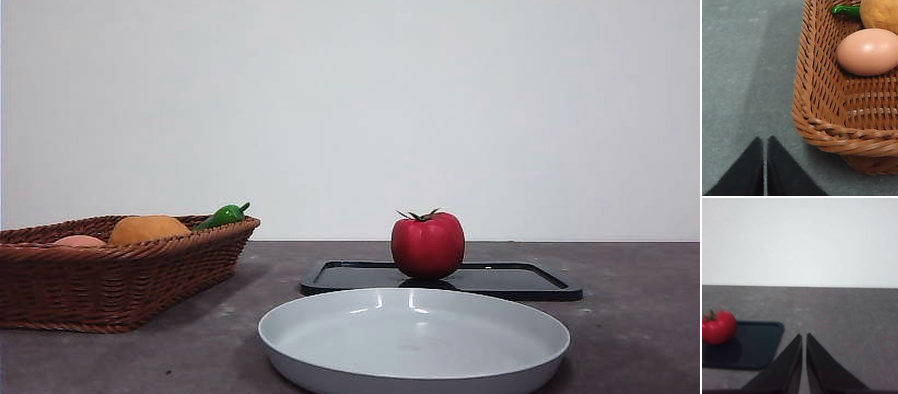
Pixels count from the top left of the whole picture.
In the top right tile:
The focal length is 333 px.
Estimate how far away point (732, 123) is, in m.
0.31
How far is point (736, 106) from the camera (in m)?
0.33
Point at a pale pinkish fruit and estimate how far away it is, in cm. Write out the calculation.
Position in the image: (870, 51)
Opposite edges: (870, 29), (870, 76)
Apparent span = 76 - 29 = 47 px
Physical span: about 4.3 cm
Distance = focal length * physical span / apparent span = 333 * 4.3 / 47 = 30.5 cm
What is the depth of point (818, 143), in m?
0.20
